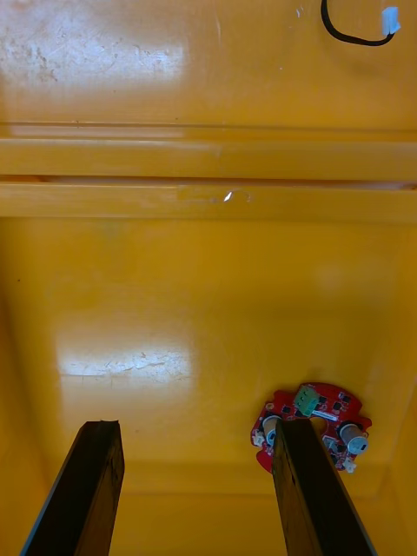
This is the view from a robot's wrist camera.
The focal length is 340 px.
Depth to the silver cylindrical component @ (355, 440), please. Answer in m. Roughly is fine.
Approximately 0.25 m
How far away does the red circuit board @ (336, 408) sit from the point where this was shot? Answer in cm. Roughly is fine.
Approximately 26 cm
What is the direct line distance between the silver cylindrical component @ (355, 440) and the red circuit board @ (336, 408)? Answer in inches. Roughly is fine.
Approximately 1 in
